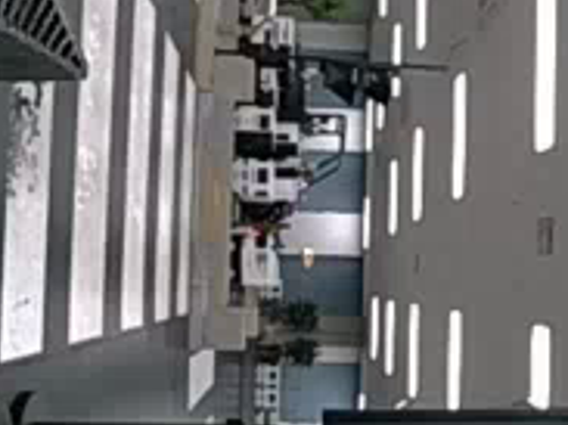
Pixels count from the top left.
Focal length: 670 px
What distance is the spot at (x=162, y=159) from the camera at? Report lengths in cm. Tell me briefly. It's about 521 centimeters away.
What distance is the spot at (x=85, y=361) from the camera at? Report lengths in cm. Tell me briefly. It's about 344 centimeters away.
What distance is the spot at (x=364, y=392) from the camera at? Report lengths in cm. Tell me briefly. It's about 1077 centimeters away.
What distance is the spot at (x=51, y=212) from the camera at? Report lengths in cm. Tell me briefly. It's about 298 centimeters away.
